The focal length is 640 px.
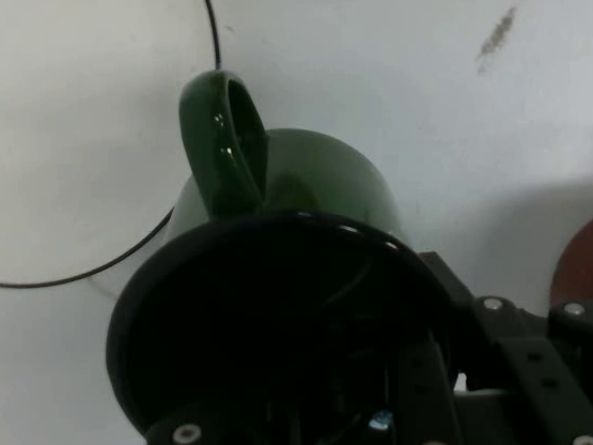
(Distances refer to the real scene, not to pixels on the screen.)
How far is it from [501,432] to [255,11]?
0.219 meters

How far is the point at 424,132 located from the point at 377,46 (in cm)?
4.2

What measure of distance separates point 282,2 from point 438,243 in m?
0.124

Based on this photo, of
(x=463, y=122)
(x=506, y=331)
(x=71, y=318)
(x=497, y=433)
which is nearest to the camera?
(x=497, y=433)

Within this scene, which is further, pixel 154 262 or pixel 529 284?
pixel 529 284

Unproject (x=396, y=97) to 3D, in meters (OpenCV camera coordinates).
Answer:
(0.043, -0.054, 0.277)

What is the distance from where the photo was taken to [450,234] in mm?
284

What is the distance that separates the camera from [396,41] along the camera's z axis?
0.273m

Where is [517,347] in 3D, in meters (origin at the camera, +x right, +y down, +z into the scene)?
(0.042, 0.024, 0.122)

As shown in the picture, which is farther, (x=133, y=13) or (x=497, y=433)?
(x=133, y=13)

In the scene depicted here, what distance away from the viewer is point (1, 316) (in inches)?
12.48

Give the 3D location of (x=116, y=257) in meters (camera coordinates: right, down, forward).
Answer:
(-0.083, 0.016, 0.304)

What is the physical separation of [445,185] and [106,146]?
15.2cm

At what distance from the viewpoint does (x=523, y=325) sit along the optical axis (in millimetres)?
138

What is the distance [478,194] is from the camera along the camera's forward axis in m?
0.279

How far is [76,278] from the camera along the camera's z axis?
307 millimetres

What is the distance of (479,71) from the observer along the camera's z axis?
0.270 metres

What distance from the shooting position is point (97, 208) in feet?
0.986

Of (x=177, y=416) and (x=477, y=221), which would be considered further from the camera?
(x=477, y=221)

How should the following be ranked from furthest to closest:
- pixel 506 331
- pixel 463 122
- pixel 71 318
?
1. pixel 71 318
2. pixel 463 122
3. pixel 506 331

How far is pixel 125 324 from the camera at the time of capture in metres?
0.150

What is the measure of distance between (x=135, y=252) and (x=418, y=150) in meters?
0.138

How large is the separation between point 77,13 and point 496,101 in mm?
185
